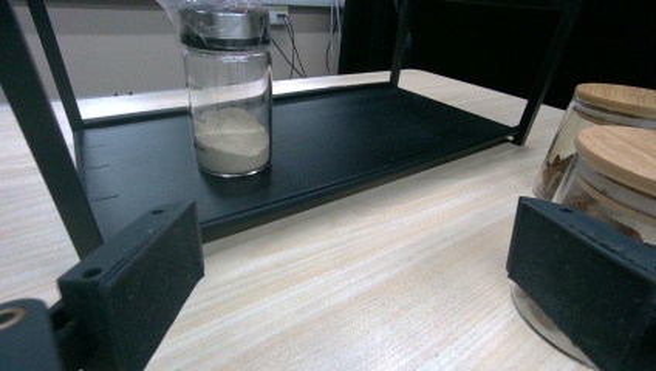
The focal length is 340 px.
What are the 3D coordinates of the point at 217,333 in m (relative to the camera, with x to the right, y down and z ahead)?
(-0.048, 0.065, 0.146)

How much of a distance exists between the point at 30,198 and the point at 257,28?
0.19 meters

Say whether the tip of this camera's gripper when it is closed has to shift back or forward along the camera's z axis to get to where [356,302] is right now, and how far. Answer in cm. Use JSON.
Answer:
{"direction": "forward", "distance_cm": 5.2}

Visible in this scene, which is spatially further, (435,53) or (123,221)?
(435,53)

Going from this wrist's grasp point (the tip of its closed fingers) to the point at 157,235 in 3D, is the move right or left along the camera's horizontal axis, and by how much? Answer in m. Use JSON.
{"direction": "left", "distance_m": 0.042}

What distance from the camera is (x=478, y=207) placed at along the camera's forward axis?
247mm

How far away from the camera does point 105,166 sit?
0.24 meters

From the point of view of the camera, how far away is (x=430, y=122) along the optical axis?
0.37m

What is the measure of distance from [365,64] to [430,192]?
1.39 metres

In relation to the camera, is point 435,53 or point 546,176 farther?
point 435,53

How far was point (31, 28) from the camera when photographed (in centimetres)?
110.4

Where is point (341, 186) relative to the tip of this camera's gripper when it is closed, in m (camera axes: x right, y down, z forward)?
(0.000, -0.007, 0.121)

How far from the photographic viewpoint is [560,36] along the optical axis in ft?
0.99

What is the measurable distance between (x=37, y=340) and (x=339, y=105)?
0.37m

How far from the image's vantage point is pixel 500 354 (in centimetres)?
14.6

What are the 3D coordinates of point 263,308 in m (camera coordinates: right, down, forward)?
(-0.030, 0.058, 0.159)

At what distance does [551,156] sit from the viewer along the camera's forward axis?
0.824 ft

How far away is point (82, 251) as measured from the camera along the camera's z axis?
0.14 metres

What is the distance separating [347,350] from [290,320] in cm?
2.9

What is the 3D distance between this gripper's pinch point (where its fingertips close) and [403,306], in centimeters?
7.8

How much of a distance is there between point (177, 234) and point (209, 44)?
0.523 feet

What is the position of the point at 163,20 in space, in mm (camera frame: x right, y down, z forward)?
(-633, -634, 1279)

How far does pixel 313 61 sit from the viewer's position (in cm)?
177.4

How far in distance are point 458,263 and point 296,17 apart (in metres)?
1.67

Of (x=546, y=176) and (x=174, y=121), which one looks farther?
(x=174, y=121)

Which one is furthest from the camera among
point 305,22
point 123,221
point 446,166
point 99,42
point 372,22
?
point 305,22

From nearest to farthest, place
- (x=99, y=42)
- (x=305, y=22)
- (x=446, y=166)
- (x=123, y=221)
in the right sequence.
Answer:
(x=123, y=221)
(x=446, y=166)
(x=99, y=42)
(x=305, y=22)
